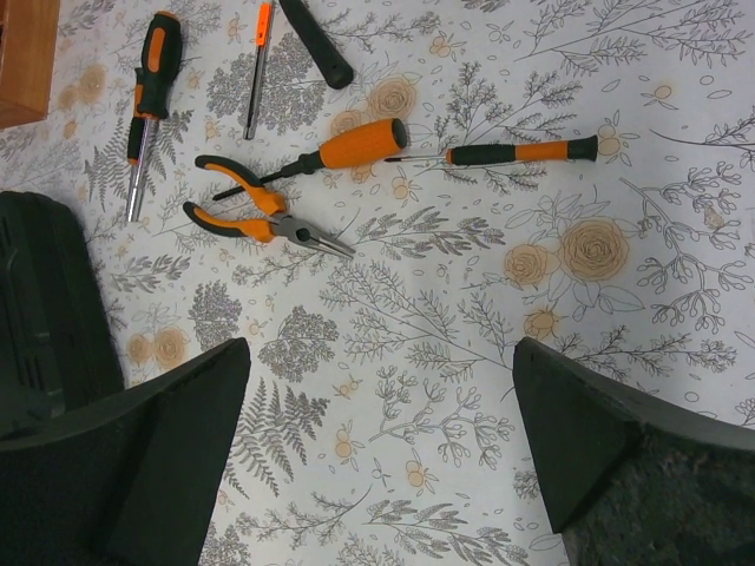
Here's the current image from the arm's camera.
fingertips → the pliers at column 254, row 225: 25 cm.
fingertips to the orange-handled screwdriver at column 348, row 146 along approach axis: 21 cm.
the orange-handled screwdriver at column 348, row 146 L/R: Left.
